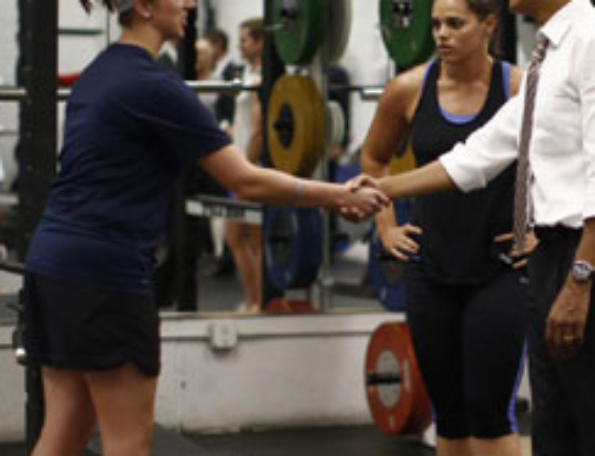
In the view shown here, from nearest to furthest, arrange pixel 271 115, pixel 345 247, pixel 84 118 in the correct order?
1. pixel 84 118
2. pixel 271 115
3. pixel 345 247

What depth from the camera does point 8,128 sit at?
1941cm

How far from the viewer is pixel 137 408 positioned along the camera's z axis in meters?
8.86

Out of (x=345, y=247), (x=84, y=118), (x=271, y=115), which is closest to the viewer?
(x=84, y=118)

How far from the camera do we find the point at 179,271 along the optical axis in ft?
53.3

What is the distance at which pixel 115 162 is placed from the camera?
8646 mm

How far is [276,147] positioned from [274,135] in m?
0.06

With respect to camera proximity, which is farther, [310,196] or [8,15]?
[8,15]

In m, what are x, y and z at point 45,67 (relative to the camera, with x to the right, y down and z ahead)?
(-0.66, -0.42, 11.00)

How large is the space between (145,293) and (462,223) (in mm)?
1159

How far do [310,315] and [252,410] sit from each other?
457mm

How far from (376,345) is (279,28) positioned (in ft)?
4.14

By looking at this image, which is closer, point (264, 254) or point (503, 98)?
point (503, 98)

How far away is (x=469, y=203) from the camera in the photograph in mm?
9760

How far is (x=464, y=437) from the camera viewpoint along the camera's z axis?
10103mm

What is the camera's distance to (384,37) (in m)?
15.6

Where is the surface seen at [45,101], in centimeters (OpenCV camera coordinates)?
(-66, -33, 1100)

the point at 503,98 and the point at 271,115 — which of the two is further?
the point at 271,115

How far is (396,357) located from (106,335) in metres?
6.51

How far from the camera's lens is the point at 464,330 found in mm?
9834

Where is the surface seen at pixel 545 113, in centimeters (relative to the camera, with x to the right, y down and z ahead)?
(51, -24, 867)

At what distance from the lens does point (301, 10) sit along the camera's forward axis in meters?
15.5

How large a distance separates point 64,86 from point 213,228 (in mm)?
1024
